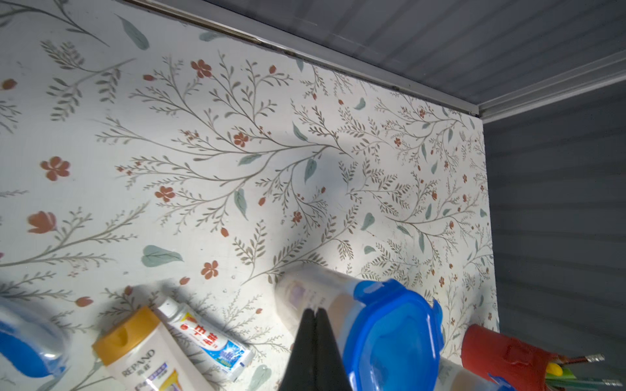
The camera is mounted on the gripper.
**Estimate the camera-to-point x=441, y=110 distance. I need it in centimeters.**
44.0 centimeters

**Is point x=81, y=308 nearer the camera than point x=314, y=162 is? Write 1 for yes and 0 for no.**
1

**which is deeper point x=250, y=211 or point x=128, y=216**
Point x=250, y=211

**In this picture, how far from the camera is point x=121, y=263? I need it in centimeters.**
18.8 centimeters

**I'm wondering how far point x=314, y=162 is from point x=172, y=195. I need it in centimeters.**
16.3 centimeters

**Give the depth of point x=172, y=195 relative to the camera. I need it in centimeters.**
20.9 centimeters

